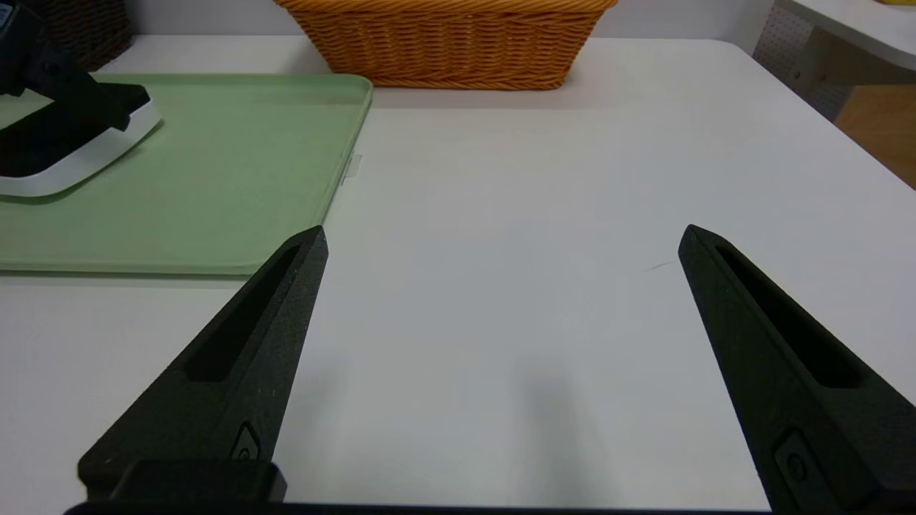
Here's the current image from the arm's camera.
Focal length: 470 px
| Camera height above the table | 0.188 m |
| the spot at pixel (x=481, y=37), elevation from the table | 0.055 m |
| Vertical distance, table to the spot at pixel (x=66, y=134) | 0.033 m |
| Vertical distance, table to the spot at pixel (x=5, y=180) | 0.023 m |
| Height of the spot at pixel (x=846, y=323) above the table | 0.000 m |
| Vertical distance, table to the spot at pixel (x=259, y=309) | 0.121 m |
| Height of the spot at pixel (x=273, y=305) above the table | 0.122 m |
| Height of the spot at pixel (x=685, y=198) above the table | 0.000 m |
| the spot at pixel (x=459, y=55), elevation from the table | 0.037 m |
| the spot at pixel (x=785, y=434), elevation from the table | 0.114 m |
